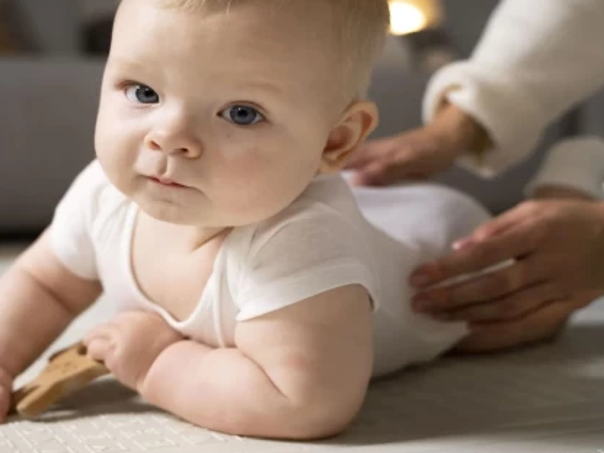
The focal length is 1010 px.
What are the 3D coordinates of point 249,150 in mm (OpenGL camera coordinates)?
(-30, 44, -583)

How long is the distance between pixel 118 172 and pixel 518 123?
0.54 metres

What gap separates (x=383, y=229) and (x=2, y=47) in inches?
58.1

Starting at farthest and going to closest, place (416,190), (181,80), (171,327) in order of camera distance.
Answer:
(416,190) → (171,327) → (181,80)

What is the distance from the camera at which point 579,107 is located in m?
2.02

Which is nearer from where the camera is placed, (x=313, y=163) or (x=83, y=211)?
(x=313, y=163)

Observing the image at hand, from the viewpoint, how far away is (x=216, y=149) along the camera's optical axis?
0.58 meters

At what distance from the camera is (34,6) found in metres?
2.26

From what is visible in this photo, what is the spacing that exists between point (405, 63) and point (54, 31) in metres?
0.91

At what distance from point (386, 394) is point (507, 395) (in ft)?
0.29

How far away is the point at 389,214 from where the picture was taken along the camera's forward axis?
866mm

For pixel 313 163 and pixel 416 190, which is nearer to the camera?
pixel 313 163

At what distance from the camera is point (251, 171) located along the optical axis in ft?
1.93

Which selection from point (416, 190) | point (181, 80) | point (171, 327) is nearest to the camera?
point (181, 80)

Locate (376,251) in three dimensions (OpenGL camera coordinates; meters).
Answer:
(0.06, -0.02, -0.75)

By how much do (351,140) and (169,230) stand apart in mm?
142

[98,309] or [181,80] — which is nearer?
[181,80]

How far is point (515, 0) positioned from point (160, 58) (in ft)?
2.03

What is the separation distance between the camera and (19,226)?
164 cm

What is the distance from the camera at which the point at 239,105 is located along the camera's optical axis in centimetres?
58

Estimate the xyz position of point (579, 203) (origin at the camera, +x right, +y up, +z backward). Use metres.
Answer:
(0.23, 0.02, -0.82)

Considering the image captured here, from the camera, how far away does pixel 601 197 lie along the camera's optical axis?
3.41ft

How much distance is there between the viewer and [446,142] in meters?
1.00
